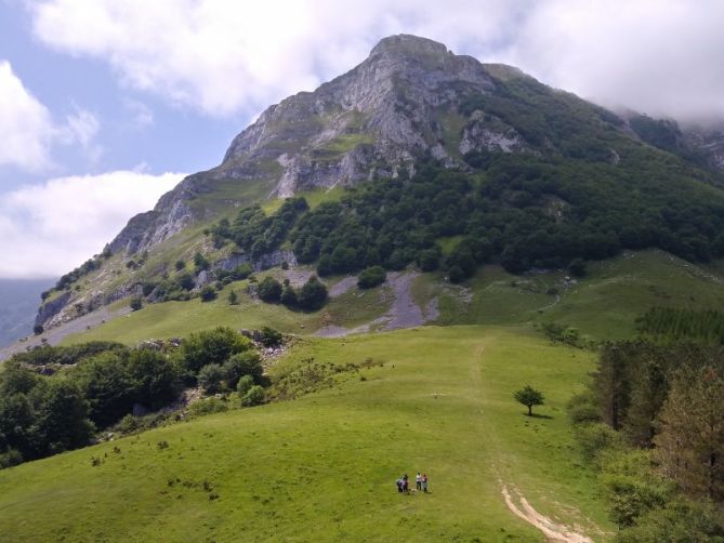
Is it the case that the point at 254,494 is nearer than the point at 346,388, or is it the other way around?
the point at 254,494

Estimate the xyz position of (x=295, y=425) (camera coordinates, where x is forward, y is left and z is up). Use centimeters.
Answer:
(5662, 738, -1724)

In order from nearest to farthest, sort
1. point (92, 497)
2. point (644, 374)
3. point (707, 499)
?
point (707, 499)
point (92, 497)
point (644, 374)

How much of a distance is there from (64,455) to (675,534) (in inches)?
2244

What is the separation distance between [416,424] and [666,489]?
85.9 ft

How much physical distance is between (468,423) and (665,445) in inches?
833

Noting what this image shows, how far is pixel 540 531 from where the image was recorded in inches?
1367

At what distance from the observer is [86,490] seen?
44312 millimetres

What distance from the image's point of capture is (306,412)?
206ft

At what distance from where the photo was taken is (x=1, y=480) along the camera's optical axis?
162 feet

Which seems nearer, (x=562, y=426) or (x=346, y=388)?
(x=562, y=426)

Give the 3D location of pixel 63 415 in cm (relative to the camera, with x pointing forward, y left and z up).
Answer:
(7331, 4324, -2092)

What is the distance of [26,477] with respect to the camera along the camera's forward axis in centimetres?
4928

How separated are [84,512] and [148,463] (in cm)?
786

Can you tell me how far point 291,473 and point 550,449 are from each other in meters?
27.3

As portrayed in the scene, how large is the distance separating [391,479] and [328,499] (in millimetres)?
6145

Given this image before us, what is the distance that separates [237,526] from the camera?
38.1 meters

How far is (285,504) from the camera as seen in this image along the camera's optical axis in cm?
4069

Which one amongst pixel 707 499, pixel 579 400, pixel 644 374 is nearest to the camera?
pixel 707 499

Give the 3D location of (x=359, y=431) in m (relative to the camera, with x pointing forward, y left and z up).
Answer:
(54.94, 0.23, -17.32)

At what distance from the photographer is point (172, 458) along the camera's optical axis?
49125 mm

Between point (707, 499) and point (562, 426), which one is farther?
point (562, 426)

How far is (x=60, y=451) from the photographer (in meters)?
69.1
